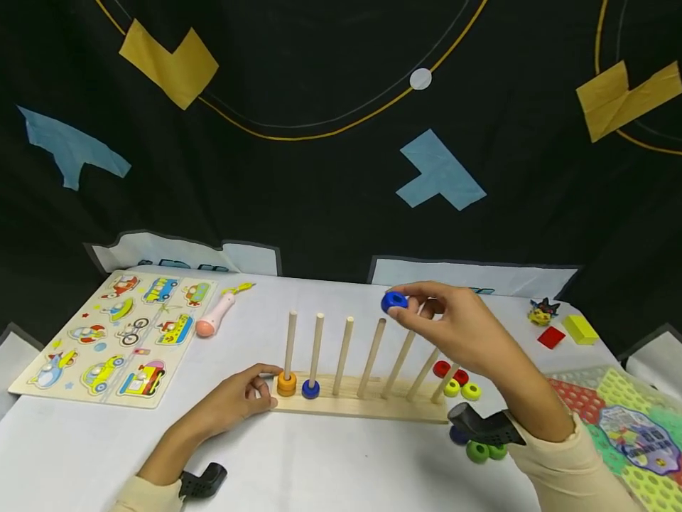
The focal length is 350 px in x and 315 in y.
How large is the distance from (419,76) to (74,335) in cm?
70.3

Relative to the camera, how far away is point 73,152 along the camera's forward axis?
1.626 feet

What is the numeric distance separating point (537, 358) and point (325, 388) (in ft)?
1.30

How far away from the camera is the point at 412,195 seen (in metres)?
0.58

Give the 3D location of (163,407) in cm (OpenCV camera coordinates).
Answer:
(-25.9, 24.9, 49.4)

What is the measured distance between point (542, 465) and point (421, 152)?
0.44 metres

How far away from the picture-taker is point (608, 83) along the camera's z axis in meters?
0.45

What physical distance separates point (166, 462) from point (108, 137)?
0.49 m

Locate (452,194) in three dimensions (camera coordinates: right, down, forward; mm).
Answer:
(182, -111, 574)

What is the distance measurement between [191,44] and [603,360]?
2.894 ft

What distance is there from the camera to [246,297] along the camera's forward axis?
26.93 inches

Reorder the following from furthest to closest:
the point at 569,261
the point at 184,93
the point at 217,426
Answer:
the point at 569,261 > the point at 184,93 > the point at 217,426

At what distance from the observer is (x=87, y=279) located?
0.63 meters

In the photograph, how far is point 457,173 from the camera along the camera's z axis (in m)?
0.54

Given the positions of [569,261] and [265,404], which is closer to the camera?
[265,404]

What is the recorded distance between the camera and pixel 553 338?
0.68 metres

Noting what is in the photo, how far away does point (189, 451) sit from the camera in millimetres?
402

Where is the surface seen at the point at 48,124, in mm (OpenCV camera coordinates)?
(-403, -203, 456)

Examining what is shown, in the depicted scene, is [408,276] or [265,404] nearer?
[265,404]

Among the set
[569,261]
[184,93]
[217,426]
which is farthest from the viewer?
[569,261]

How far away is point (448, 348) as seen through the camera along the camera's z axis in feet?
1.08

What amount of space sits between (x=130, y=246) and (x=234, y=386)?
1.325 feet

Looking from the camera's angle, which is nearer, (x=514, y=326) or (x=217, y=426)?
(x=217, y=426)
